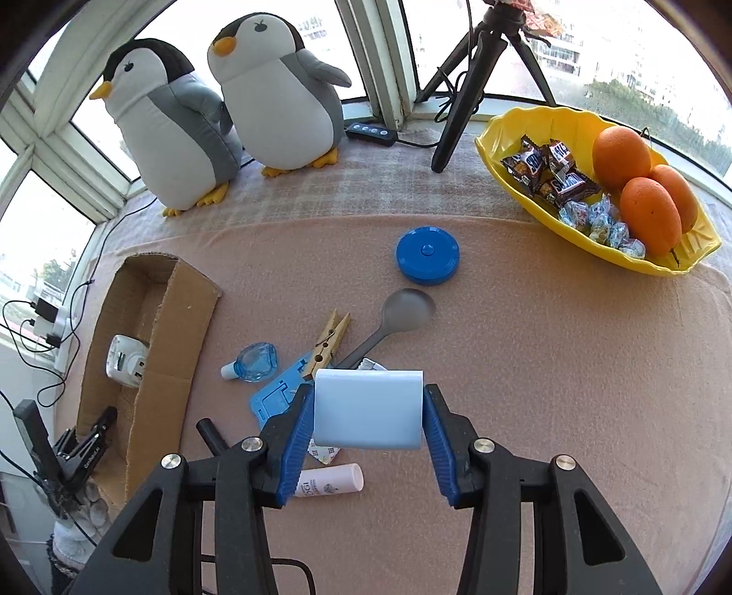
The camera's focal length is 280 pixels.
what depth is the point at column 561, row 387 at
I need it in cm. Return JSON.
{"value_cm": 16.4}

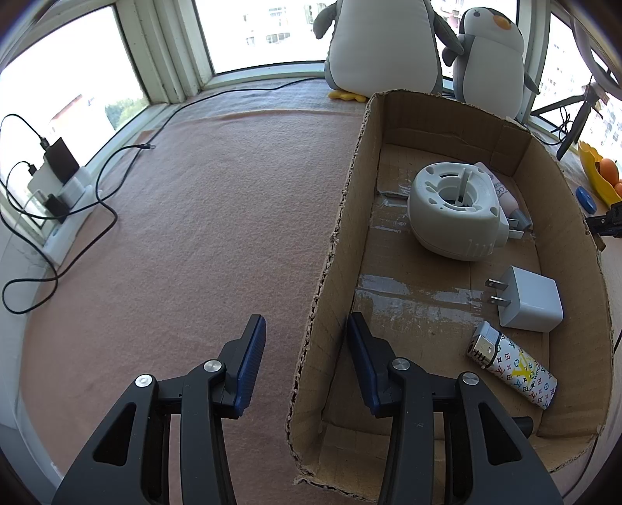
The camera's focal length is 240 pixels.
what depth is the point at column 194, row 166 at
I need it in cm. Return JSON.
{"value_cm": 23.4}

